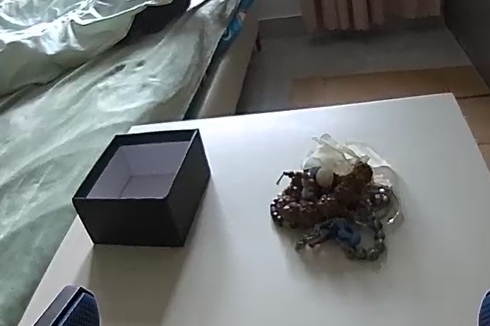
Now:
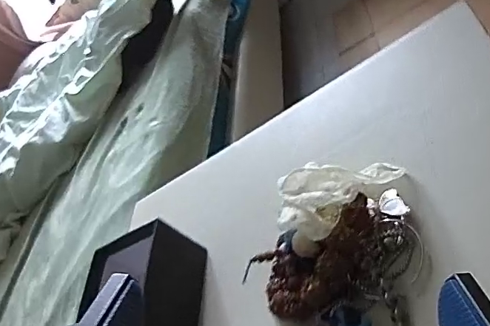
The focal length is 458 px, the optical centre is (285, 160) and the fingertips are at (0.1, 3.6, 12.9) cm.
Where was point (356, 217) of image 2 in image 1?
[366, 171]
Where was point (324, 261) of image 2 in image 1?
[343, 186]
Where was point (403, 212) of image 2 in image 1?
[386, 185]
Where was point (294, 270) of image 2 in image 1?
[310, 192]
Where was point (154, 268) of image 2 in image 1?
[186, 163]
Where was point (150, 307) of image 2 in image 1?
[179, 184]
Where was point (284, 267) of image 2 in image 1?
[302, 187]
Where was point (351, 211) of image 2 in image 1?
[365, 167]
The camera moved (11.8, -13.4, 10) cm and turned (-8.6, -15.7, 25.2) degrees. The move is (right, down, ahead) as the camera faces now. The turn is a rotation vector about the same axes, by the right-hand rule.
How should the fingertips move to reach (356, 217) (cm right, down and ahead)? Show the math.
In image 1: (366, 171)
Lens distortion: small
Without the rotation = (366, 171) rotated by (8.6, 15.7, -25.2) degrees = (484, 33)
Disparity in y = 33 - 217 = -184 px
Pixels from centre = 33 - 160 = -127 px
Depth = (focal length × move down - pixels from centre × move ahead) / disparity = (458 × (-13.4) - (-127) × 10) / (-184) = (-6137.2 - (-1270)) / (-184) = -4867.2 / (-184) = 26.5 cm
Right of the camera = (x - centre x) × depth / focal length = (356 - 285) × 26.5 / 458 = 4.1 cm
Down from the camera = (y - centre y) × depth / focal length = (217 - 160) × 26.5 / 458 = 3.3 cm
From the fingertips = (right, down, depth) - fingertips = (4.1, 3.3, 26.5) - (0.1, 3.6, 12.9) = (4.0, -0.3, 13.6) cm
Would the fingertips close on that exact spot? no
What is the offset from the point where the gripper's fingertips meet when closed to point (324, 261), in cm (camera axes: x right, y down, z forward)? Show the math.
In image 1: (343, 186)
Lens distortion: small
Without the rotation = (343, 186) rotated by (8.6, 15.7, -25.2) degrees = (466, 60)
Disparity in y = 60 - 261 = -201 px
Pixels from centre = 60 - 160 = -100 px
Depth = (focal length × move down - pixels from centre × move ahead) / disparity = (458 × (-13.4) - (-100) × 10) / (-201) = (-6137.2 - (-1000)) / (-201) = -5137.2 / (-201) = 25.6 cm
Right of the camera = (x - centre x) × depth / focal length = (324 - 285) × 25.6 / 458 = 2.2 cm
Down from the camera = (y - centre y) × depth / focal length = (261 - 160) × 25.6 / 458 = 5.6 cm
From the fingertips = (right, down, depth) - fingertips = (2.2, 5.6, 25.6) - (0.1, 3.6, 12.9) = (2.1, 2.0, 12.7) cm
Would the fingertips close on that exact spot? no
